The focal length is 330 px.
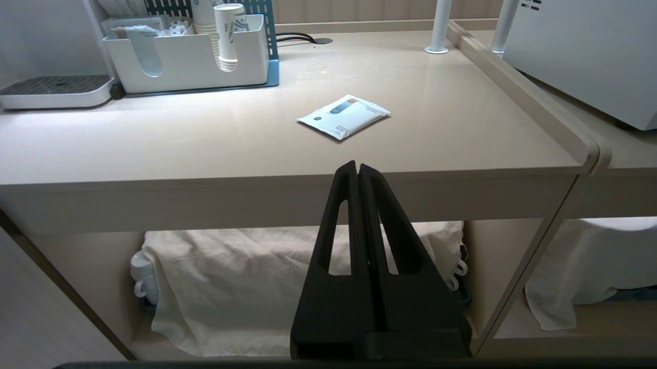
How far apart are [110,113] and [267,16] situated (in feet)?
1.207

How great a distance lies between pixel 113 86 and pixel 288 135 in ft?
1.271

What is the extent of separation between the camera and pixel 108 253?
700 millimetres

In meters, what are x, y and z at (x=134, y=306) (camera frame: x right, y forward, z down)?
(-0.452, 0.784, 0.273)

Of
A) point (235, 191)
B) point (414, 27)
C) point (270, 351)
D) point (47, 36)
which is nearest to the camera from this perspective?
point (235, 191)

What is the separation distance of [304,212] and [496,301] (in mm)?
474

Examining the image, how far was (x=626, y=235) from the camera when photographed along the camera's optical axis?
694 mm

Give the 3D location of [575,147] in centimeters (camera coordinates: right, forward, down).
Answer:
(33.0, 44.4, -5.6)

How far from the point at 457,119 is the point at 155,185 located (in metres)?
0.460

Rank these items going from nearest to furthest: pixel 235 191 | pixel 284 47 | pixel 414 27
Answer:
pixel 235 191, pixel 284 47, pixel 414 27

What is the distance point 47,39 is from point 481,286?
99.8 centimetres

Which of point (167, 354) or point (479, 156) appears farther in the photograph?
point (167, 354)

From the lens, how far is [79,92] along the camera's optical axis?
60.4cm

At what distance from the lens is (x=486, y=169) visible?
0.436 m

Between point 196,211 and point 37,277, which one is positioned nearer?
point 196,211

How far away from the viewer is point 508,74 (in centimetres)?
62.1

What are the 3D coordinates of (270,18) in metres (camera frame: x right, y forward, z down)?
(-0.123, 0.719, -0.370)

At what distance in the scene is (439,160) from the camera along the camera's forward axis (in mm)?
452

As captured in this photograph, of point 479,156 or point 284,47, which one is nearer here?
point 479,156

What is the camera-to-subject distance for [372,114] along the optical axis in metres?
0.544

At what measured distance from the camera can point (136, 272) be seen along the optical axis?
74.1 centimetres

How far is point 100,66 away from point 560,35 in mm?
848

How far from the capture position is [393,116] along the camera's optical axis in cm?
55.3
